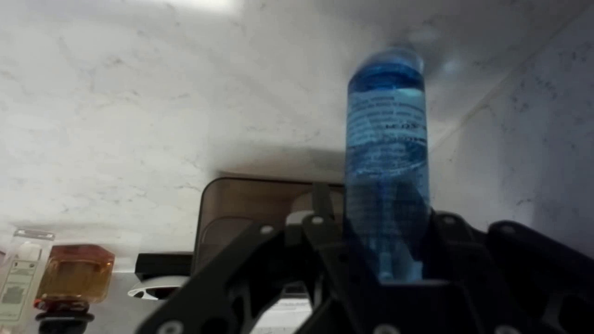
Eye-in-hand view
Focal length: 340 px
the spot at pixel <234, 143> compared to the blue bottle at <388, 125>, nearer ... The blue bottle at <388, 125>.
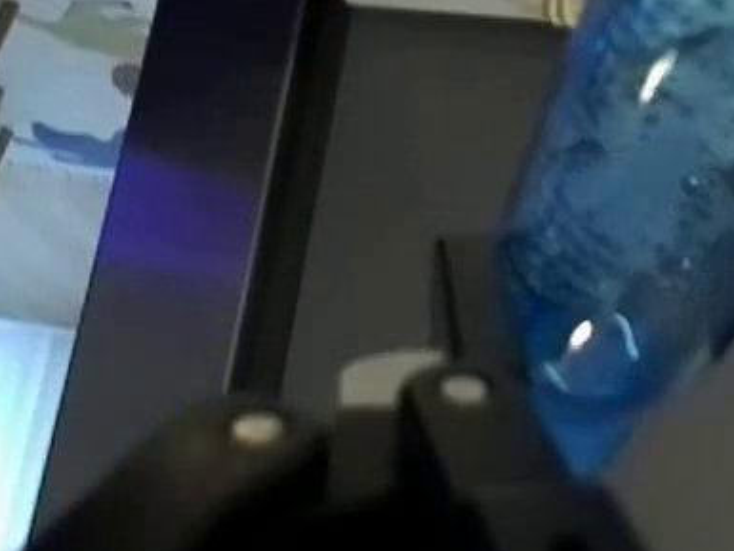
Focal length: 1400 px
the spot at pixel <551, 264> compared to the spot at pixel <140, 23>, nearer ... The spot at pixel <551, 264>.
